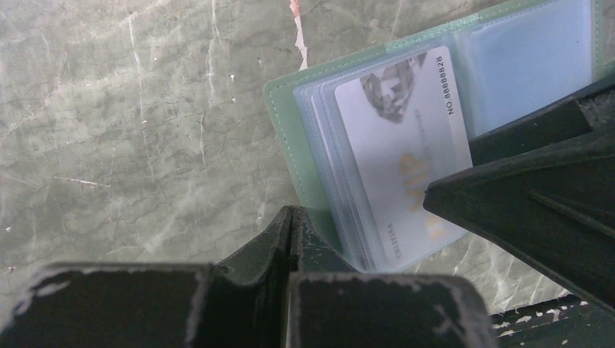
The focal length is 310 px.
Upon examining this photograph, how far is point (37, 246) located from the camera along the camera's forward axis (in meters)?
0.138

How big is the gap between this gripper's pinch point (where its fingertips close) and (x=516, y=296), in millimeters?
153

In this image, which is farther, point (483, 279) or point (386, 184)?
point (483, 279)

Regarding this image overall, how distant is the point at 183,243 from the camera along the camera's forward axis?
0.148 m

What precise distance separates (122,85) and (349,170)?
0.099 m

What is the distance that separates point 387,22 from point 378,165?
6.4 centimetres

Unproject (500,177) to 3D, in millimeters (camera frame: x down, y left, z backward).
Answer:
(0, -64, -103)

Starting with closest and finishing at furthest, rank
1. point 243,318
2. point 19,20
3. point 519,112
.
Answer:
point 243,318 → point 19,20 → point 519,112

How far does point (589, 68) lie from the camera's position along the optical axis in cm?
15.1

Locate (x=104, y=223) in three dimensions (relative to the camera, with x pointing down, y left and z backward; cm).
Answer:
(2.1, 9.1, -14.0)

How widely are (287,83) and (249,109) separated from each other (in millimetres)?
20

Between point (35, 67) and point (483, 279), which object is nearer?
point (35, 67)

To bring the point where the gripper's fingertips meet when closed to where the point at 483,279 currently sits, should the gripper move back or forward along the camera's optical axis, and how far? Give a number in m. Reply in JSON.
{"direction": "forward", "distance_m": 0.034}

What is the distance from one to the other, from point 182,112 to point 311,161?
6.0 centimetres

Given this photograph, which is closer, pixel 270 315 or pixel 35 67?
pixel 270 315

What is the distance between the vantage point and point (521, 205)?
102 mm

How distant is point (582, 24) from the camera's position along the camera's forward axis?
0.485 feet

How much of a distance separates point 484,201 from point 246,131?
99 millimetres

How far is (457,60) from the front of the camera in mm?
138

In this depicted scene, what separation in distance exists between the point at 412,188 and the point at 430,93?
0.135 ft

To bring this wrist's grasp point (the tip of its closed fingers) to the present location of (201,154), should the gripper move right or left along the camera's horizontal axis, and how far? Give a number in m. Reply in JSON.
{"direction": "left", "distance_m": 0.041}

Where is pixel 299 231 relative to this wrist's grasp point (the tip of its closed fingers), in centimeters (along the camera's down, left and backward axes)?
(0.2, -0.3, 4.1)

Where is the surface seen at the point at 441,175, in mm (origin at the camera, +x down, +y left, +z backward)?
(0, -61, -140)

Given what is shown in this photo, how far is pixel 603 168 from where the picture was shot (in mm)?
85

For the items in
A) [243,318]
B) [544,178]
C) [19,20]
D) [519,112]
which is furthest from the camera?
[519,112]

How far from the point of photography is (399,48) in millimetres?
140

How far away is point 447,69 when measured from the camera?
0.128 m
